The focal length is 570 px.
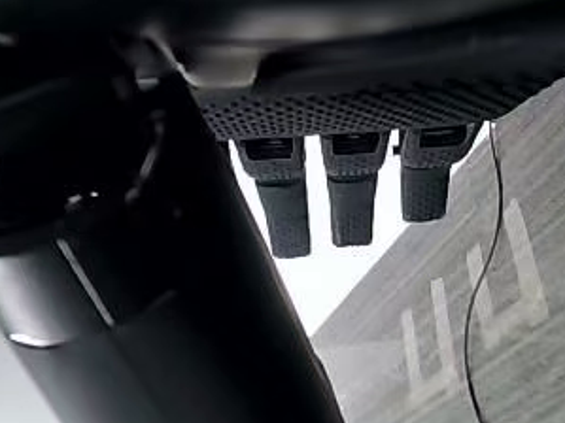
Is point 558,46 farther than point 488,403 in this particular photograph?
No

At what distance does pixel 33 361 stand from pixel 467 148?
9.7 cm

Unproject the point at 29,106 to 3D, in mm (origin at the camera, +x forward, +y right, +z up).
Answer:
(58, -24, 10)

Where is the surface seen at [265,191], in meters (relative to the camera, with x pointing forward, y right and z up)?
(0.144, -0.004, 0.004)

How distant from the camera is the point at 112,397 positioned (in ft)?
0.20

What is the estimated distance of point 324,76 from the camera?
66 mm

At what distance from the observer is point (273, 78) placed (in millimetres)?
66

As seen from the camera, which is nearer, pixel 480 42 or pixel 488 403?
pixel 480 42

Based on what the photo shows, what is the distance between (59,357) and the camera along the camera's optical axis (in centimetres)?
6.0

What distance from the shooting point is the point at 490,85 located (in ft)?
0.24

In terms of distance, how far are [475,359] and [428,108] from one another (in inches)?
32.52

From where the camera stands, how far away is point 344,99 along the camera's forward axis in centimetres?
7.7

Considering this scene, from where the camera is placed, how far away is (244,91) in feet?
0.23

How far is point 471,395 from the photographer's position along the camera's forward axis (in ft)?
2.63

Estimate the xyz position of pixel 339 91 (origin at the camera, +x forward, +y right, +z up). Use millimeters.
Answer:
(72, 7, 14)

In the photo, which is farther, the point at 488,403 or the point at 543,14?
the point at 488,403

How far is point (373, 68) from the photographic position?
64 mm

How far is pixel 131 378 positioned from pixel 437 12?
49 millimetres

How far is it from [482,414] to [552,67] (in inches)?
31.68

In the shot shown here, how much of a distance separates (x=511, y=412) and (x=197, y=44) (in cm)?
78.2
